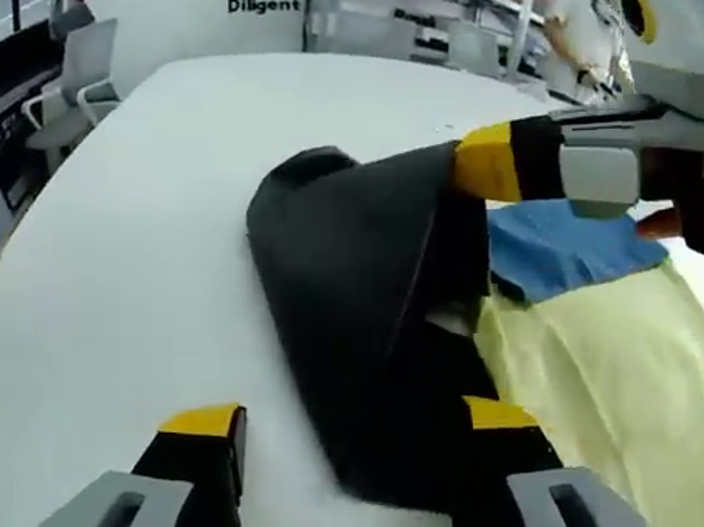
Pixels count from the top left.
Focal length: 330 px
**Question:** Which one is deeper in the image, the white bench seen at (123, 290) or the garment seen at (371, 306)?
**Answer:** The white bench.

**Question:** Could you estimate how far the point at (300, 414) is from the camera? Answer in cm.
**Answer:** 12.5 cm.

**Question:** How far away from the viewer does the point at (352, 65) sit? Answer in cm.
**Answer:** 68.0 cm.

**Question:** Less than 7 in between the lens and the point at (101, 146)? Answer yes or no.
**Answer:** No.

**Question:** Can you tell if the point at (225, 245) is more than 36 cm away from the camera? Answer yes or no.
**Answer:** No.

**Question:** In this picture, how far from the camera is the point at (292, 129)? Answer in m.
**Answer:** 0.333 m.

